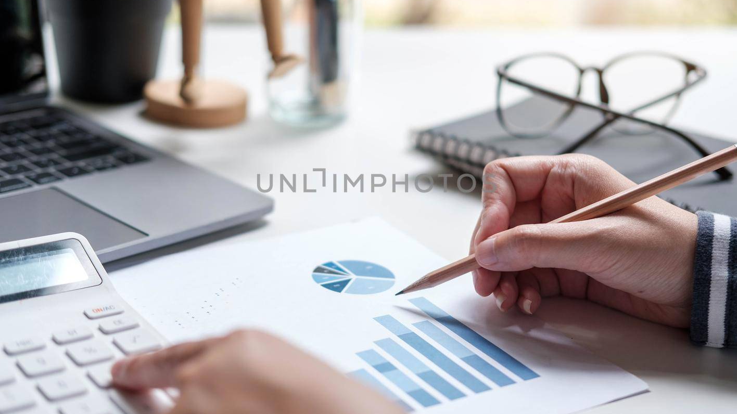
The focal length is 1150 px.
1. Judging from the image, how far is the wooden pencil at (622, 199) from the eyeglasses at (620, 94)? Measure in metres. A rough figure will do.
It's about 0.31 metres.
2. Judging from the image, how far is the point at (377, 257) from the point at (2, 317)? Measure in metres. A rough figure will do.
It's about 0.17 metres.
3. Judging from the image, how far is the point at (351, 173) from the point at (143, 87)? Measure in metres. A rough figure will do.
It's about 0.17 metres.
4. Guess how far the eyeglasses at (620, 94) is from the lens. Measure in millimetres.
Somewhere near 786 millimetres.
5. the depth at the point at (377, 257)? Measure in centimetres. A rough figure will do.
About 54 centimetres from the camera.
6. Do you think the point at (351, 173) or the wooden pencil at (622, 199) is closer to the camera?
The wooden pencil at (622, 199), by the look of it.
